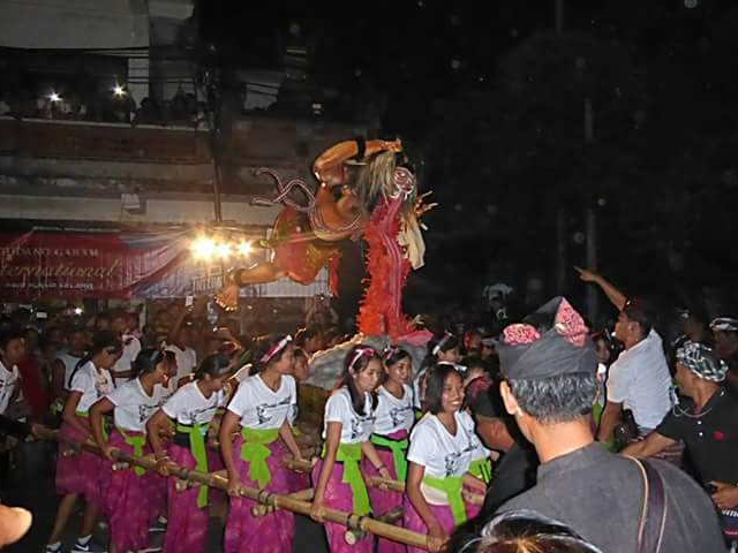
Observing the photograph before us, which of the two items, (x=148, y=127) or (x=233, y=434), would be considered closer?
(x=233, y=434)

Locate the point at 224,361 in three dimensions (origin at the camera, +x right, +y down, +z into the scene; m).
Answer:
(-1.21, 0.71, 6.85)

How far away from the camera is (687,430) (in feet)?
16.3

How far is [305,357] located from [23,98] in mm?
10430

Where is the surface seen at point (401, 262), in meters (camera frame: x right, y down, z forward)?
(0.41, -0.18, 10.27)

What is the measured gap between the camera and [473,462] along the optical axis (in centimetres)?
533

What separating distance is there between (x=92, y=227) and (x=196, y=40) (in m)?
6.65

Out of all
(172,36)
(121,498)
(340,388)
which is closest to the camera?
(340,388)

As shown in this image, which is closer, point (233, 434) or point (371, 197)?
point (233, 434)

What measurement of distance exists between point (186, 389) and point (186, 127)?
9079mm

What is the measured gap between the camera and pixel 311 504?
5.32 meters

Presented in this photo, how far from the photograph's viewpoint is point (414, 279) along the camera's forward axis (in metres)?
20.7

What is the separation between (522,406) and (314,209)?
28.0 ft

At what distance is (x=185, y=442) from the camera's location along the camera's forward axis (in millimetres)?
6831

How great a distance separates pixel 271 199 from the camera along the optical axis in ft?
35.6

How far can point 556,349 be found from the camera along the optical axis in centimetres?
245

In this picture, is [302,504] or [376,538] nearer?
[302,504]

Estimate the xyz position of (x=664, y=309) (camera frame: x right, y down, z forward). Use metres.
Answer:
(4.89, 0.54, 13.67)

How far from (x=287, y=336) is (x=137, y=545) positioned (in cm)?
226

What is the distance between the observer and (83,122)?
564 inches

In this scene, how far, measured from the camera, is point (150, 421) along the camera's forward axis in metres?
6.71

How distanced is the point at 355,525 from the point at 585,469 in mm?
2902

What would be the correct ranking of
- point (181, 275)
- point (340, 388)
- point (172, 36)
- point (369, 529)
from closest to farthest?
point (369, 529)
point (340, 388)
point (181, 275)
point (172, 36)
